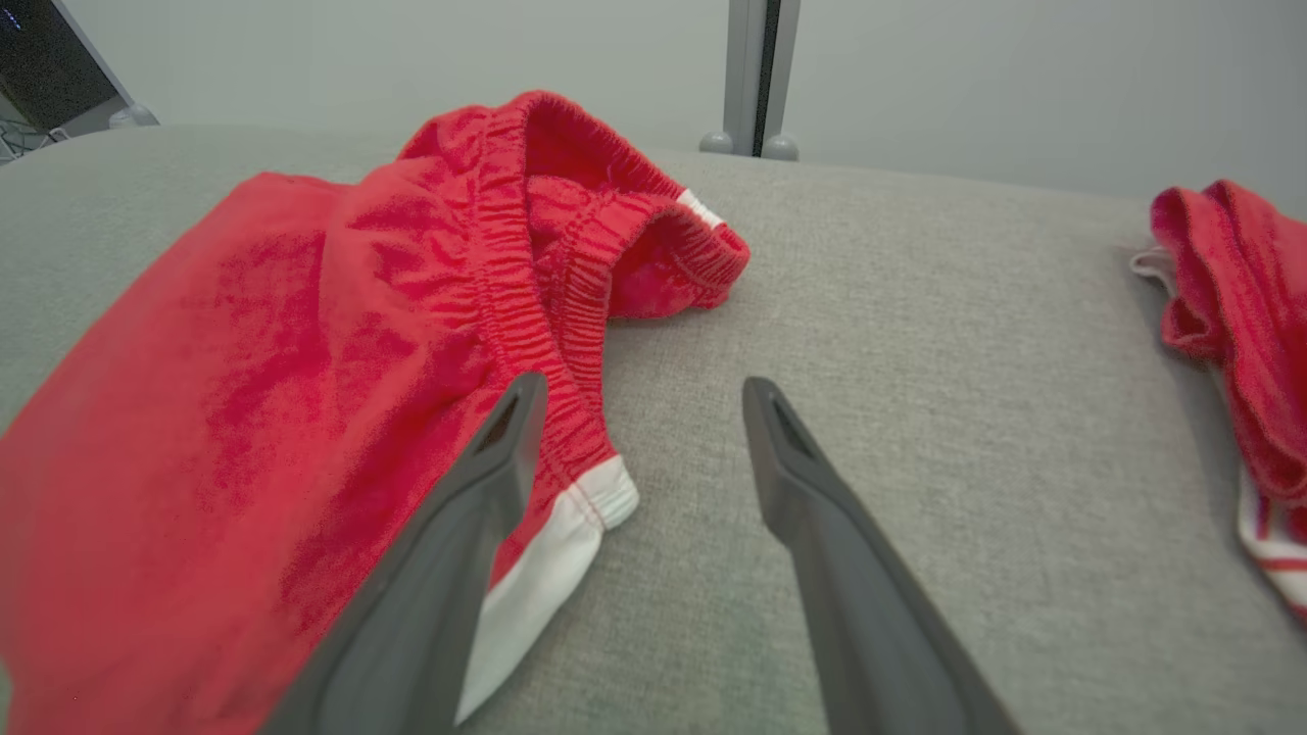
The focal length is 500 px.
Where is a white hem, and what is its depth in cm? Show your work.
Pixel: (572, 521)
Opposite edges: (510, 569), (560, 606)
Size in the image = √((560 − 510)² + (606 − 569)²) = 62 px
Physical size ≈ 1.5 cm
Depth = focal length × physical size ÷ size in the image = 500 × 1.5 ÷ 62 = 12.1 cm
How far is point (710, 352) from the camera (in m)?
0.181
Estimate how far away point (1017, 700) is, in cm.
11.0
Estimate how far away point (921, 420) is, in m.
0.160
